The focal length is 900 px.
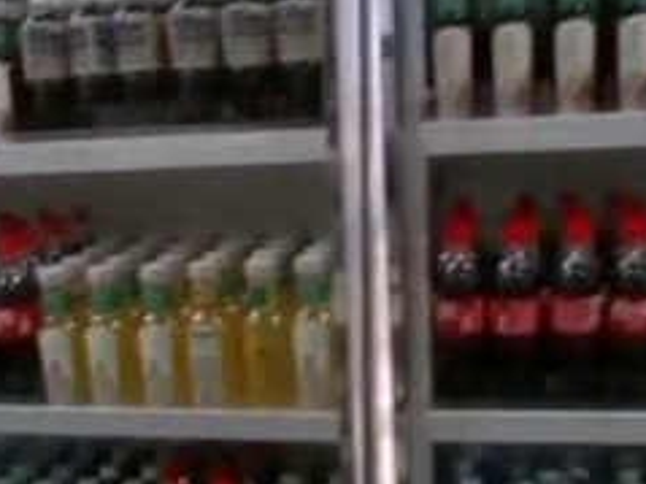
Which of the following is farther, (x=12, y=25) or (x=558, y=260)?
(x=12, y=25)

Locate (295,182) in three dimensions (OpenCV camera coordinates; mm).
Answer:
(-44, -94, 1464)

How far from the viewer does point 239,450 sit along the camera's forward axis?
4.366ft

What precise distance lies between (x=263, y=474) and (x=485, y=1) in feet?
2.35

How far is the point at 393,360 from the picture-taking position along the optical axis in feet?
3.38

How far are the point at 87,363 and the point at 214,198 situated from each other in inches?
15.16

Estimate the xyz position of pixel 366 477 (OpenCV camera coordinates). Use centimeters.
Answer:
(5.0, 27.3, 102.2)

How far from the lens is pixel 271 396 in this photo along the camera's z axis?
1168 millimetres

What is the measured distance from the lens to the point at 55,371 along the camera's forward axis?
1.23m

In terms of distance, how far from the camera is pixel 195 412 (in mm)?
1174

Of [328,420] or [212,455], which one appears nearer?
[328,420]

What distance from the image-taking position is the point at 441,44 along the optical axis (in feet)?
3.63

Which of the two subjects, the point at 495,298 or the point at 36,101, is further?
the point at 36,101

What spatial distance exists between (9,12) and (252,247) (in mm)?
464

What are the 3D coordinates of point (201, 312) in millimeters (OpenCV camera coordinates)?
(-161, 94, 1185)

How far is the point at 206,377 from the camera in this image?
3.876 ft

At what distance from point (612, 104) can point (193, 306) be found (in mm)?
589

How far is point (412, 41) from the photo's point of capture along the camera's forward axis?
109.2 cm

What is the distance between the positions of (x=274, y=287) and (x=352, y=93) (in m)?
0.30

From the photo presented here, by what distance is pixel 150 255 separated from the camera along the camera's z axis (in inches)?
52.60

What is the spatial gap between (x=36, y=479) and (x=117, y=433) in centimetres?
27.6
